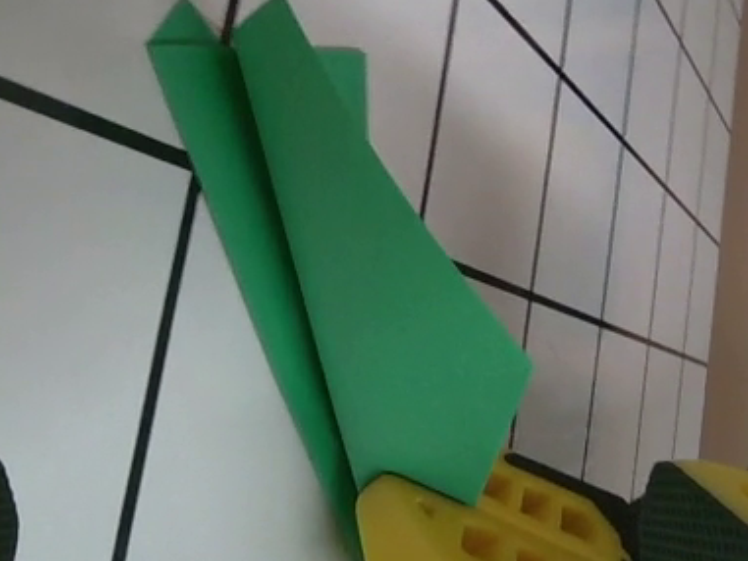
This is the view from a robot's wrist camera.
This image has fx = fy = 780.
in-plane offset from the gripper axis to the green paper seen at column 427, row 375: 2cm to the right, 4cm down.
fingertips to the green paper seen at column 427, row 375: 9cm.
